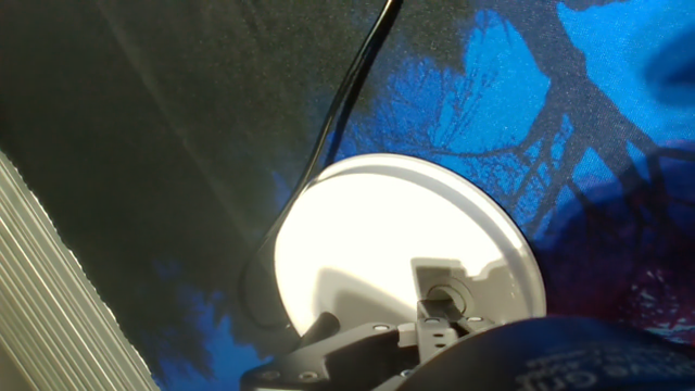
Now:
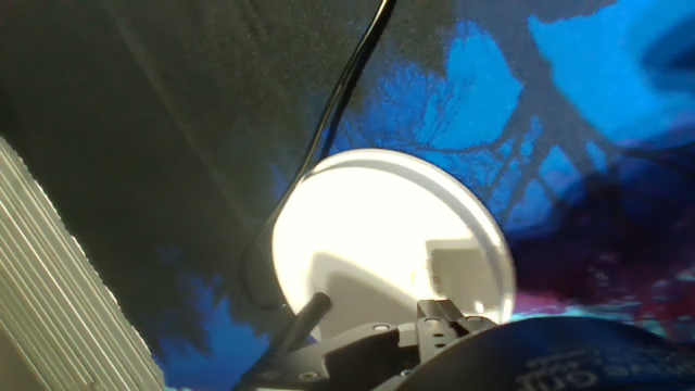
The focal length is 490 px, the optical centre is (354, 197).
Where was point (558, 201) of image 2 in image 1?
[594, 209]
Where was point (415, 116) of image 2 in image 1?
[429, 117]
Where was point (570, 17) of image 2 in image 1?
[607, 0]
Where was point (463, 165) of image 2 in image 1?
[483, 171]
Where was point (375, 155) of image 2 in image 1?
[385, 161]
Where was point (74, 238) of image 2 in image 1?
[71, 251]
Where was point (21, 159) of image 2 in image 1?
[16, 168]
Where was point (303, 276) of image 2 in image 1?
[308, 294]
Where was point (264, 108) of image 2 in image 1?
[265, 111]
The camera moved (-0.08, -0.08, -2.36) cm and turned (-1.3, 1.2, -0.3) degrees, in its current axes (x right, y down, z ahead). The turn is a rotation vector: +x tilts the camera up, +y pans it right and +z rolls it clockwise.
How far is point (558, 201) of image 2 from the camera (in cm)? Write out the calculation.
In image 1: (594, 209)
Lens distortion: small
With the camera's turn undone = (594, 209) rotated by (1.3, -1.2, 0.3) degrees = (581, 199)
Disparity in x = 581 - 558 = 23 px
Pixels from centre = 581 - 354 = 227 px
Depth = (focal length * move right - pixels from centre * move ahead) / disparity = (490 * (-0.08) - 227 * (-2.36)) / 23 = (-39.2 - (-535.72)) / 23 = 496.52 / 23 = 21.6 cm
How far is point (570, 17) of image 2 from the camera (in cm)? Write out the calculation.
In image 1: (607, 0)
Lens distortion: small
With the camera's turn undone = (607, 0) rotated by (1.3, -1.2, 0.3) degrees = (597, -10)
Disparity in x = 597 - 570 = 27 px
Pixels from centre = 597 - 354 = 243 px
Depth = (focal length * move right - pixels from centre * move ahead) / disparity = (490 * (-0.08) - 243 * (-2.36)) / 27 = (-39.2 - (-573.48)) / 27 = 534.28 / 27 = 19.8 cm
